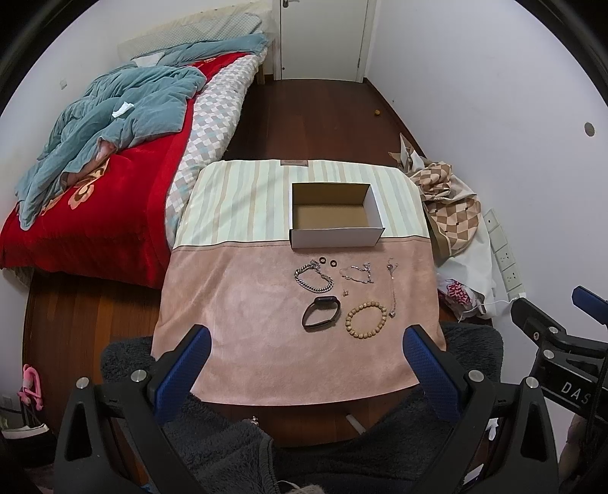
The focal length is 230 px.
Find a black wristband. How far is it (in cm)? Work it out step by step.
Location: (322, 302)
Opposite edges: (303, 314), (340, 310)
Size in pixels = √((340 − 303)² + (314 − 310)²) = 37 px
Real size ≈ 6.8 cm
Depth = focal length × real size / size in pixels = 230 × 6.8 / 37 = 42.3 cm
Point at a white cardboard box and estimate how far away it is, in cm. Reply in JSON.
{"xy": [330, 213], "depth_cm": 51.5}
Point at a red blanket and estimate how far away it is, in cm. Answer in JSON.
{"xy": [121, 199], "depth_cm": 45.4}
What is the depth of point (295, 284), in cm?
43.9
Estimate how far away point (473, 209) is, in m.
0.753
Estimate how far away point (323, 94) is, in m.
1.707
